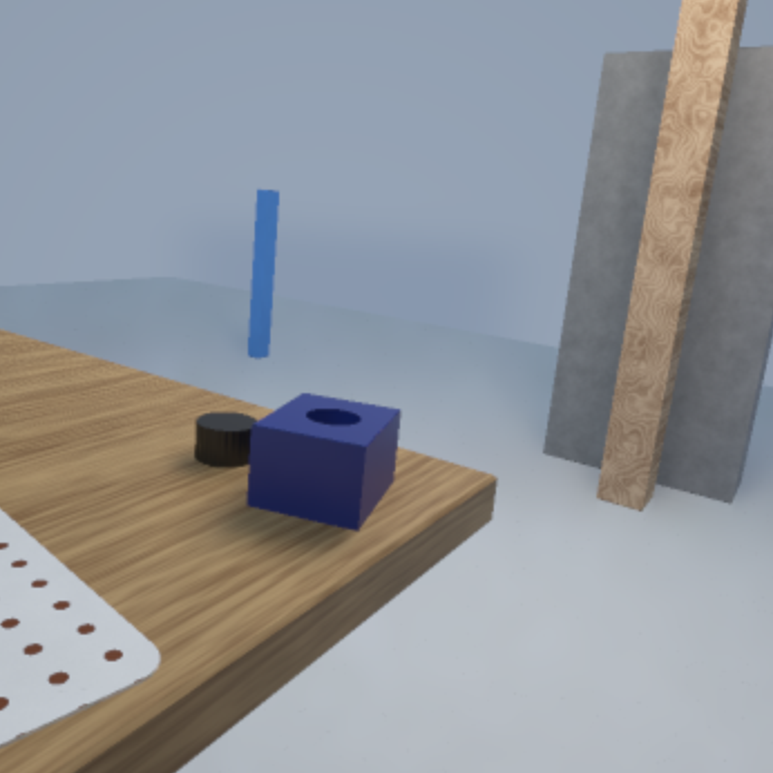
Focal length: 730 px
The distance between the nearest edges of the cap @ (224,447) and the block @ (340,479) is 2.0 centimetres.
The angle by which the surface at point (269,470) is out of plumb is 0 degrees.
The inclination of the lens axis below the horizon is 14 degrees.
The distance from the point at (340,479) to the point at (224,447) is 8.3 centimetres.
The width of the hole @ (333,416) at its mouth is 2.7 centimetres.
